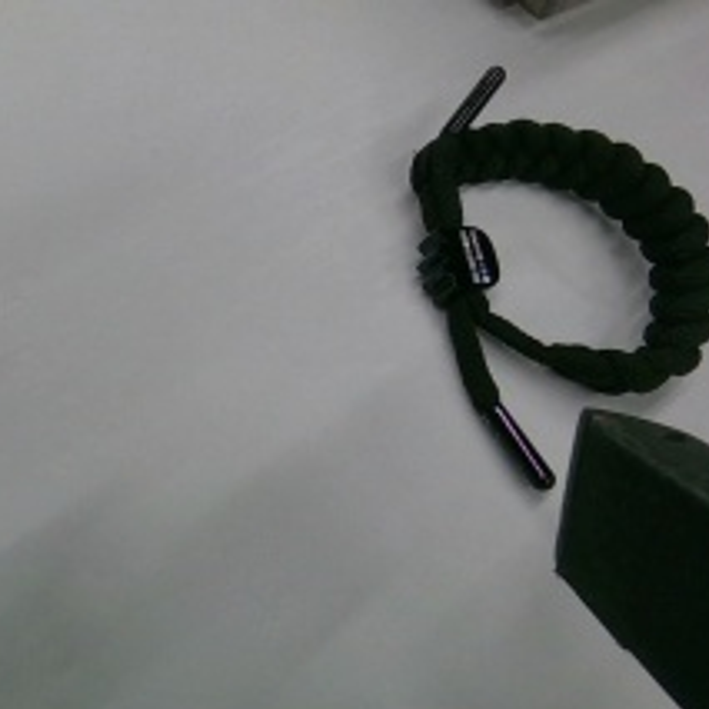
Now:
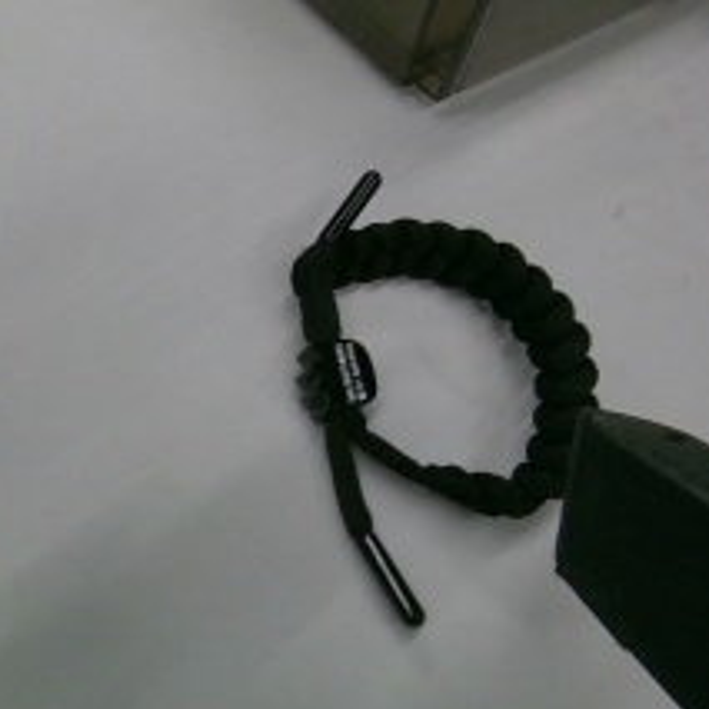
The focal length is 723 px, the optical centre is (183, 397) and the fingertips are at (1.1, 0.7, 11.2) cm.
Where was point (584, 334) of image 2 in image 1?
[704, 225]
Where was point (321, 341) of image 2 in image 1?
[445, 227]
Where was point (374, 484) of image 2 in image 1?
[499, 360]
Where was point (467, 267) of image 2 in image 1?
[580, 168]
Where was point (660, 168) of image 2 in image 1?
out of view
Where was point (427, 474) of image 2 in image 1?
[552, 352]
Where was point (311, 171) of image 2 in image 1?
[418, 82]
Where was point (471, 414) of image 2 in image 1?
[586, 304]
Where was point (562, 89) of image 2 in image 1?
[661, 12]
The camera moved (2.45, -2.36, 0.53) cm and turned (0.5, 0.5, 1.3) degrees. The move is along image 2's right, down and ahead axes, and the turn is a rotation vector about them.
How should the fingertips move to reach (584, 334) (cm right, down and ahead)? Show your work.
Match in image 1: (704, 225)
Lens distortion: small
Corrected for the turn = (704, 225) rotated by (-0.5, -0.5, -1.3) degrees = (689, 221)
Shift in y = 221 − 334 = -113 px
Pixels from centre = 221 − 397 = -176 px
Depth = (focal length × move down − pixels from centre × move ahead) / shift = (723 × (-2.36) − (-176) × 0.53) / (-113) = (-1706.28 − (-93.28)) / (-113) = -1613 / (-113) = 14.3 cm
Right of the camera = (x − centre x) × depth / focal length = (584 − 183) × 14.3 / 723 = 7.9 cm
Down from the camera = (y − centre y) × depth / focal length = (334 − 397) × 14.3 / 723 = -1.2 cm
From the fingertips = (right, down, depth) − fingertips = (7.9, -1.2, 14.3) − (1.1, 0.7, 11.2) = (6.8, -1.9, 3.1) cm
Between the fingers? no
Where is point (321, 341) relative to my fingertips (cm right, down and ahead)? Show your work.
Match in image 1: (445, 227)
Lens distortion: small
Corrected for the turn = (445, 227) rotated by (-0.5, -0.5, -1.3) degrees = (434, 228)
Shift in x = 434 − 321 = 113 px
Pixels from centre = 434 − 183 = 251 px
Depth = (focal length × move right − pixels from centre × move ahead) / shift = (723 × 2.45 − 251 × 0.53) / 113 = (1771.35 − 133.03) / 113 = 1638.32 / 113 = 14.5 cm
Right of the camera = (x − centre x) × depth / focal length = (321 − 183) × 14.5 / 723 = 2.8 cm
Down from the camera = (y − centre y) × depth / focal length = (341 − 397) × 14.5 / 723 = -1.1 cm
From the fingertips = (right, down, depth) − fingertips = (2.8, -1.1, 14.5) − (1.1, 0.7, 11.2) = (1.7, -1.8, 3.3) cm
Between the fingers? no
